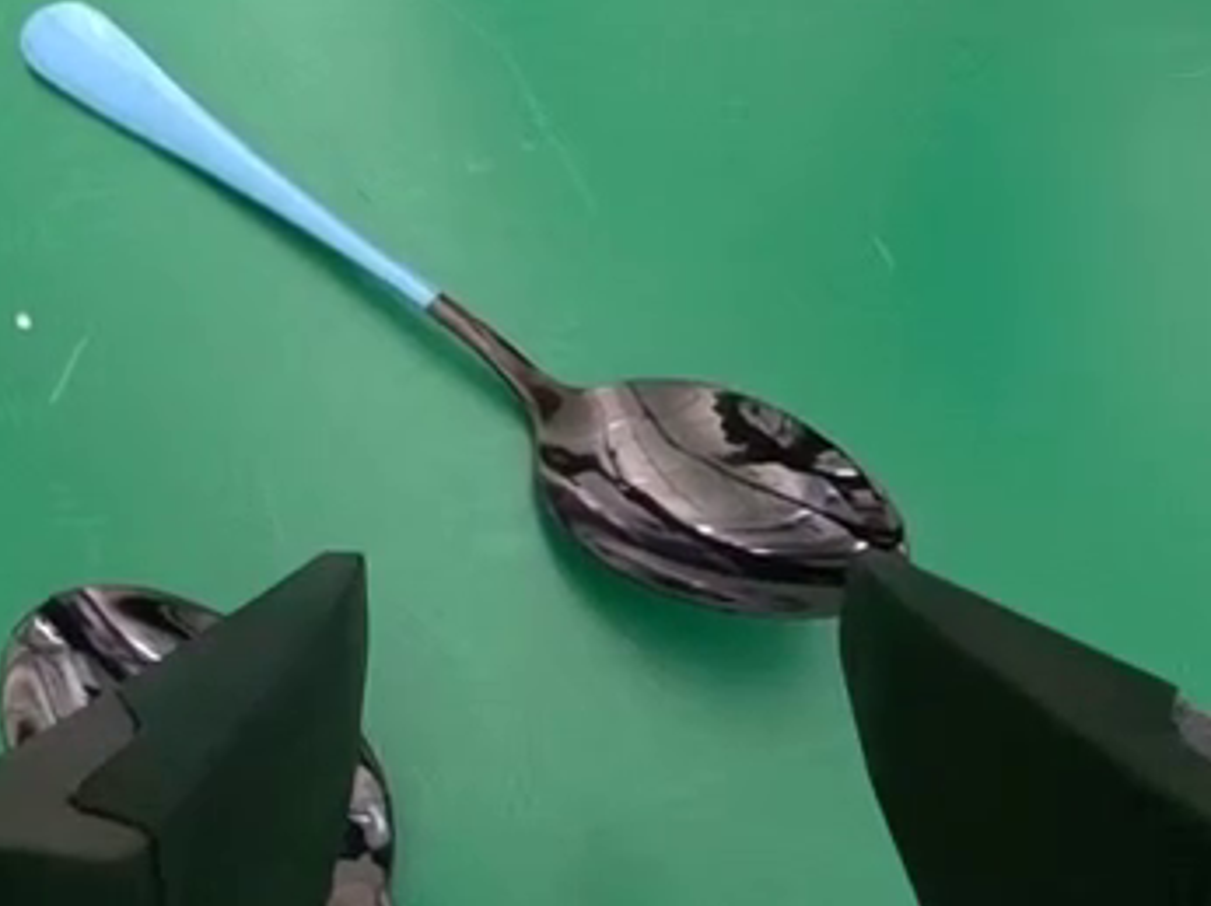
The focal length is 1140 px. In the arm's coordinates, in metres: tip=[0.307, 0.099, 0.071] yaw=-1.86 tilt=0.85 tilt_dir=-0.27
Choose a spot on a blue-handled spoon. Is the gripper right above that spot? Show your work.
Blue-handled spoon: at (691, 487)
Where the gripper would land: (580, 745)
Error right in the picture: about 0.018 m
Error up in the picture: about 0.037 m
Picture right, in the arm's axes = (cos(yaw), sin(yaw)) = (cos(-1.86), sin(-1.86)) = (-0.285, -0.958)
Picture up, in the arm's axes = (-sin(yaw), cos(yaw)) = (0.958, -0.285)
Move = error right * picture right + error up * picture up = 0.018 * (-0.285, -0.958) + 0.037 * (0.958, -0.285) = (0.030, -0.028) m
Target = tip + move = (0.307, 0.099) + (0.030, -0.028) = (0.337, 0.071) m
Distance to move = sqrt(0.030^2 + (-0.028)^2) = 0.041 m
Lined up (within 0.02 m)? 0.041 >= 0.02, so no
